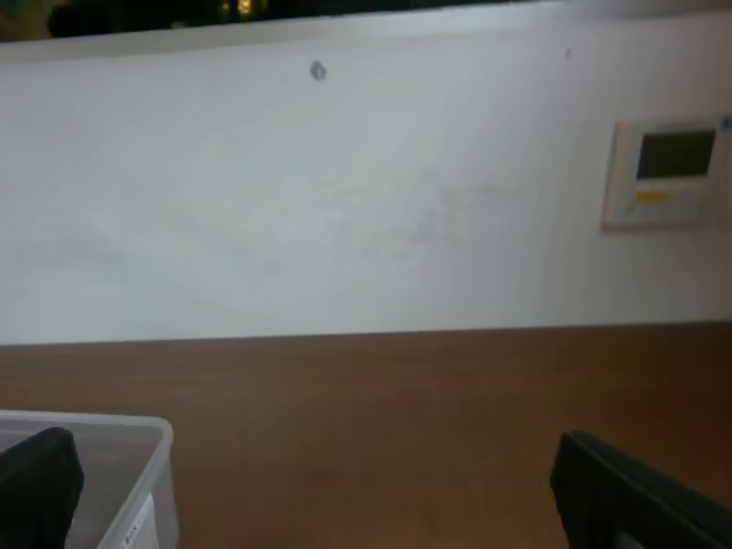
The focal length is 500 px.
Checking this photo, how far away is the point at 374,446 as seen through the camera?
18.45 inches

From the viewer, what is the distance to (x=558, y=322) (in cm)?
69.9

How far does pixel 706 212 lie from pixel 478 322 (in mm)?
304

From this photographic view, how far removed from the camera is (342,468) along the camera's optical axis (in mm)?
439

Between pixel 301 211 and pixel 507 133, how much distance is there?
26.3 cm

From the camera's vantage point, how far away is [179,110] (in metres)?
0.568

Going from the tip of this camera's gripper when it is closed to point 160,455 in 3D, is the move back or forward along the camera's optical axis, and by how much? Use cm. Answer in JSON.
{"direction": "forward", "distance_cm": 21.8}

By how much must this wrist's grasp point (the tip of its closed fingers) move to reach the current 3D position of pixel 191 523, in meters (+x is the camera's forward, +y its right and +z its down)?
(0.285, -0.129, 0.163)

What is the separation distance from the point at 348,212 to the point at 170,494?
38.9 centimetres

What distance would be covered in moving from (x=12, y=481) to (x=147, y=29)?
0.627 m

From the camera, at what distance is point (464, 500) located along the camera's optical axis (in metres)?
0.409

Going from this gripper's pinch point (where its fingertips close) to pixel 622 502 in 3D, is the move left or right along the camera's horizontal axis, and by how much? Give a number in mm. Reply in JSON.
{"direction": "right", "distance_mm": 49}

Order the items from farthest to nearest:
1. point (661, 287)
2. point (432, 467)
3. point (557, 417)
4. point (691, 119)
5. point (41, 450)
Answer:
point (661, 287) > point (691, 119) > point (557, 417) > point (432, 467) > point (41, 450)

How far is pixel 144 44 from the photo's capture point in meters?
0.538

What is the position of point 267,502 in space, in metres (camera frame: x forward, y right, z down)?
(0.401, -0.082, 0.188)

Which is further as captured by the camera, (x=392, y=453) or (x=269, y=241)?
(x=269, y=241)

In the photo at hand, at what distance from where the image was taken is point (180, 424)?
49.5cm

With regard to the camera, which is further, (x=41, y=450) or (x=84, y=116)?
(x=84, y=116)

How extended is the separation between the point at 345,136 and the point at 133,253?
0.317 metres

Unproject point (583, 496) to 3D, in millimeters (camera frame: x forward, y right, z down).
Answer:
(90, 37, 39)

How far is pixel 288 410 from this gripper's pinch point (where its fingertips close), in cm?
44.4

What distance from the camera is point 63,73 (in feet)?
1.784

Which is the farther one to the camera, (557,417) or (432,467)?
(557,417)

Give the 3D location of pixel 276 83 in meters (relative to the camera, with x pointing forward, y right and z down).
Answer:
(0.565, -0.104, -0.222)

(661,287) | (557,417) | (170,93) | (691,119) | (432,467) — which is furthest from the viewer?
(661,287)

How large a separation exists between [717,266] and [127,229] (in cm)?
76.5

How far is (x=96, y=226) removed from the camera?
2.005 ft
